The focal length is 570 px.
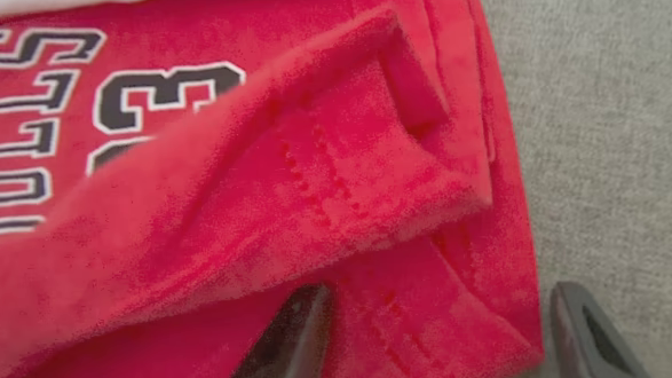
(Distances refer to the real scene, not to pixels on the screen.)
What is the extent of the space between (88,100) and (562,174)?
10.2 cm

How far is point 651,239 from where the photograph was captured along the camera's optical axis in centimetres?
10.1

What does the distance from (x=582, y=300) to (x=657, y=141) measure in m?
0.045

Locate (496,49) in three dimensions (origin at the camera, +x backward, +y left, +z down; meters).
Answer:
(-0.136, -0.039, -0.034)

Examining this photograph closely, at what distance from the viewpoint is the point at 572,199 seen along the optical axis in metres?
0.109

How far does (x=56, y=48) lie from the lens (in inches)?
5.64

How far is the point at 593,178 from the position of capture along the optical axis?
0.111 meters

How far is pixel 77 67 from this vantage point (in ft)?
0.458

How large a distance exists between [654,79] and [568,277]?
55 mm

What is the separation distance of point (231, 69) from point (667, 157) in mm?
96

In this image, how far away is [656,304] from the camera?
9.4 cm

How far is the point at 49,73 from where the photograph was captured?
0.139 metres

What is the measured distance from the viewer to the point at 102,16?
0.148 metres

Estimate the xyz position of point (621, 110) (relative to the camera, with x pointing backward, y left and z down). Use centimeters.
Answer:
(-11.8, -6.3, -1.8)
